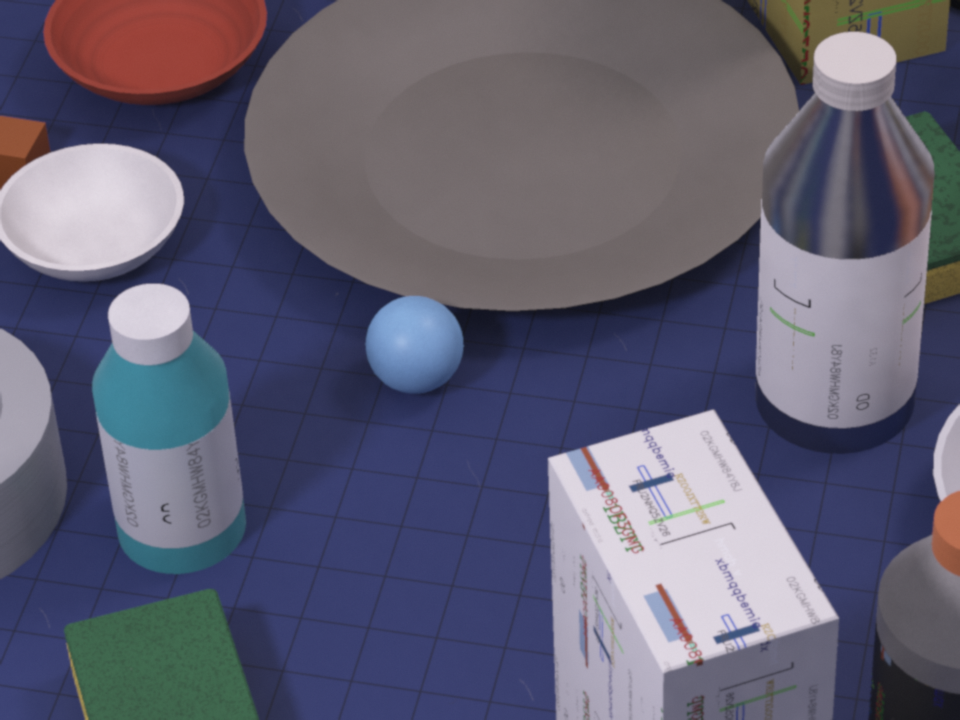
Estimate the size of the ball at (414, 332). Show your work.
Actual size ~ 3.9 cm
Endpoints: (414, 296), (414, 393)
Apparent size = 393 - 296 = 97 px
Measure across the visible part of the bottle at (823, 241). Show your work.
Actual size ~ 6.4 cm
Endpoints: (760, 239), (928, 246)
Apparent size = sqrt((928 - 760)**2 + (246 - 239)**2) = 168 px
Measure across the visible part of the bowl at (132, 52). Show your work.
Actual size ~ 9.2 cm
Endpoints: (49, 52), (252, 52)
Apparent size = 252 - 49 = 203 px
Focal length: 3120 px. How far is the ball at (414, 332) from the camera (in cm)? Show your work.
Depth = focal length * actual size / apparent size = 3120 * 3.9 / 97 = 125.4 cm
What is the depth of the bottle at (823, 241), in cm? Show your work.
Depth = focal length * actual size / apparent size = 3120 * 6.4 / 168 = 118.9 cm
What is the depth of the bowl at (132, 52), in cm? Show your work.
Depth = focal length * actual size / apparent size = 3120 * 9.2 / 203 = 141.4 cm
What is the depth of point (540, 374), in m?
1.290
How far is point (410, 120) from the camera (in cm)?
140.3
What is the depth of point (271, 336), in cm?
131.2
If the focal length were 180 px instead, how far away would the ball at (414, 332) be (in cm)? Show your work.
Depth = focal length * actual size / apparent size = 180 * 3.9 / 97 = 7.2 cm
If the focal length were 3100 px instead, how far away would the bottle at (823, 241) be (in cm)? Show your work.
Depth = focal length * actual size / apparent size = 3100 * 6.4 / 168 = 118.1 cm
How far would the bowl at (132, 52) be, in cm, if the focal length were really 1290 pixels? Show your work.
Depth = focal length * actual size / apparent size = 1290 * 9.2 / 203 = 58.5 cm
